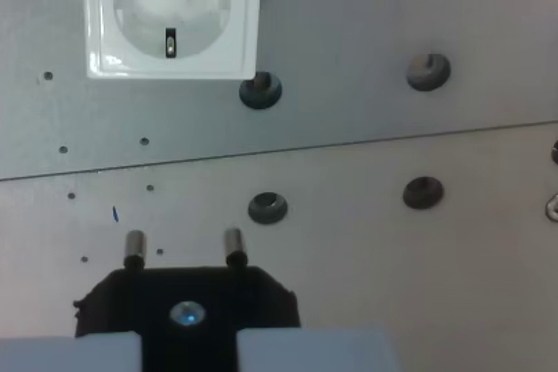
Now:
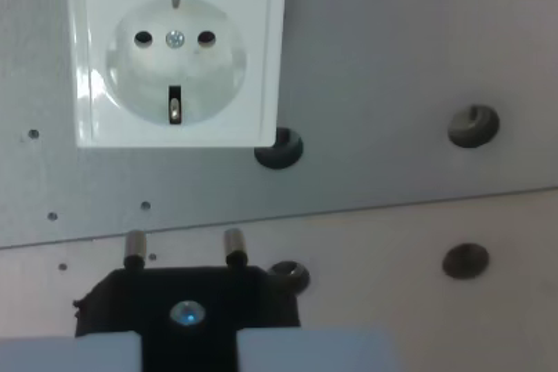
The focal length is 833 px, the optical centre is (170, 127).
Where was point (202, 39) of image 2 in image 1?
out of view
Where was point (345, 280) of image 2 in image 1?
[318, 210]
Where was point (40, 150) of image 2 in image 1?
[54, 90]
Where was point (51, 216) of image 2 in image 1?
[62, 149]
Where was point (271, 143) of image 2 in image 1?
[251, 76]
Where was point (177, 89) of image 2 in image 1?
[172, 30]
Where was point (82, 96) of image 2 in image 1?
[92, 33]
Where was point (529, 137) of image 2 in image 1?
[476, 82]
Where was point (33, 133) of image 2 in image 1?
[48, 75]
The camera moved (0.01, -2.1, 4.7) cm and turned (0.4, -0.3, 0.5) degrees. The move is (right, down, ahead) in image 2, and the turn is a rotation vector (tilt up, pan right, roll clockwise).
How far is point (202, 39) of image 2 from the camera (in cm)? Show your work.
Match in image 1: out of view, so can't triangulate
Estimated depth ≈ 24.8 cm
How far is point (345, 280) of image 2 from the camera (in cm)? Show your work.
Match in image 1: (318, 210)
Lens distortion: small
With the camera's turn undone = (318, 210) rotated by (-0.4, 0.3, -0.5) degrees = (323, 215)
Parallax in y = 215 − 280 = -65 px
Pixels from centre = 215 − 127 = 88 px
Depth = (focal length × move down − pixels from centre × move ahead) ÷ parallax = (833 × (-2.1) − 88 × 4.7) ÷ (-65) = (-1749.3 − 413.6) ÷ (-65) = -2162.9 ÷ (-65) = 33.3 cm
